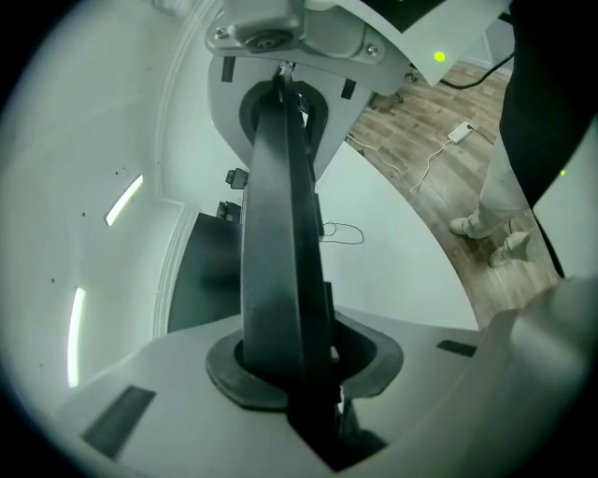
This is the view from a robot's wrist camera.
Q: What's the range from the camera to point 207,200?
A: 3542 mm.
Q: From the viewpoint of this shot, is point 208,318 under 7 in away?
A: No.
